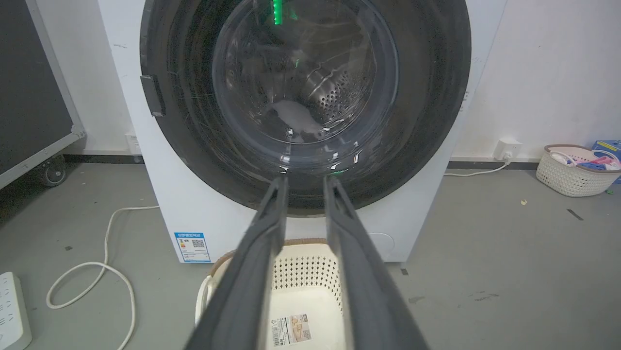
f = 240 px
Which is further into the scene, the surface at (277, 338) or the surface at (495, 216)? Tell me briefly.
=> The surface at (495, 216) is more distant.
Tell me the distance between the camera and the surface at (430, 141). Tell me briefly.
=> Estimated at 40.4 cm.
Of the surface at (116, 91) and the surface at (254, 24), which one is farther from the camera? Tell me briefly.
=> My answer is the surface at (116, 91).
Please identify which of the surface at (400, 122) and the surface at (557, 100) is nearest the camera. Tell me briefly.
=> The surface at (400, 122) is closest.
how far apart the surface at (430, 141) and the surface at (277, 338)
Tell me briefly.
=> Around 50.4 cm, point to point.
